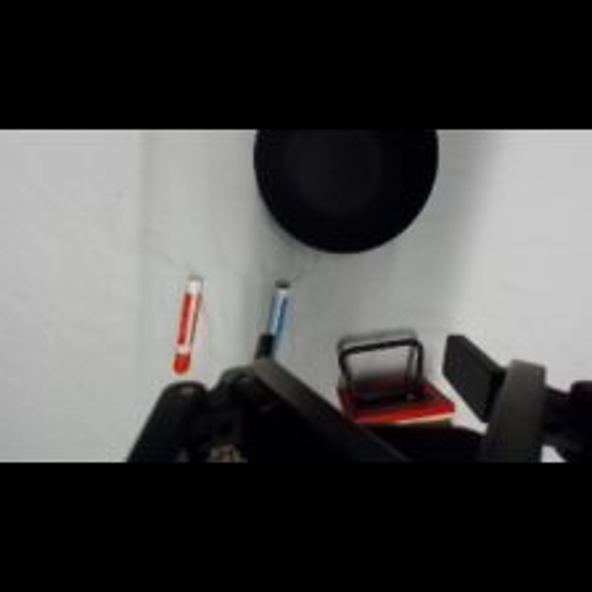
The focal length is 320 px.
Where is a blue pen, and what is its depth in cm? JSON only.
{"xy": [278, 318], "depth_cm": 38.1}
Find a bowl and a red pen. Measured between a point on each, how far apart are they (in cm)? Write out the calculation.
Bowl: at (347, 186), depth ≈ 35.8 cm
Red pen: at (188, 323), depth ≈ 38.5 cm
Difference across the image ≈ 24.3 cm
Depth difference = 38.5 - 35.8 = 2.7 cm
Distance = √(difference across the image² + depth difference²) = √(24.3² + 2.7²) = 24.4 cm
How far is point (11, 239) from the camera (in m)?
0.367
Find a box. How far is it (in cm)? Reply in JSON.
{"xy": [392, 392], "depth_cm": 38.7}
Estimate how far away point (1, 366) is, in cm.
39.9
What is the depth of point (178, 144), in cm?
34.8
